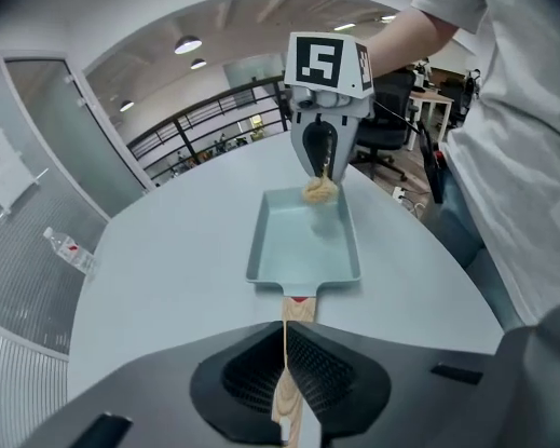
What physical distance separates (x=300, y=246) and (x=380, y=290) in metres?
0.137

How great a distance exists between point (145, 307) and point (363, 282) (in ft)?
1.272

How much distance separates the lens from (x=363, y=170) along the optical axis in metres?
1.311

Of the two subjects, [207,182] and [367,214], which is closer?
[367,214]

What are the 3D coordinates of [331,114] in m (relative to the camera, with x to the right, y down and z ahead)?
(0.066, -0.144, 0.189)

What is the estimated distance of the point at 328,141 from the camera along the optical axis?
25.3cm

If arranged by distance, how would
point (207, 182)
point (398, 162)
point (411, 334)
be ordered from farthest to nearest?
1. point (398, 162)
2. point (207, 182)
3. point (411, 334)

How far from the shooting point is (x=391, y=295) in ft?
0.576

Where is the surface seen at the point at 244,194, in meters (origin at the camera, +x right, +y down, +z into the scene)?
(-0.086, -0.072, 0.391)

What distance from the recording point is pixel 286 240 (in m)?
0.276

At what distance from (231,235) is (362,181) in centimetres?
29.9

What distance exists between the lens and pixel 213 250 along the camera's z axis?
0.296 m

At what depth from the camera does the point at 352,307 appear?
0.180 m

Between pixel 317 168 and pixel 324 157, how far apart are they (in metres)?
0.035

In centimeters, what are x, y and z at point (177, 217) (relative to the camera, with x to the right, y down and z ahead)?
(-27.6, -2.2, 40.2)

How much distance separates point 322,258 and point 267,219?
130 millimetres

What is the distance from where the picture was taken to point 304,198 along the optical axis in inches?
9.58

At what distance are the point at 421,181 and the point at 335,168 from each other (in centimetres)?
148.5

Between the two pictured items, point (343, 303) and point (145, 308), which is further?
point (145, 308)

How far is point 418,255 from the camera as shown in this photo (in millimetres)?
200

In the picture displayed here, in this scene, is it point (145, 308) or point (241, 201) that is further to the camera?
point (241, 201)

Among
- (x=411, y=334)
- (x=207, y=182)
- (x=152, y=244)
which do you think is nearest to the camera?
(x=411, y=334)

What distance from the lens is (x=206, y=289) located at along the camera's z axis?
242 mm
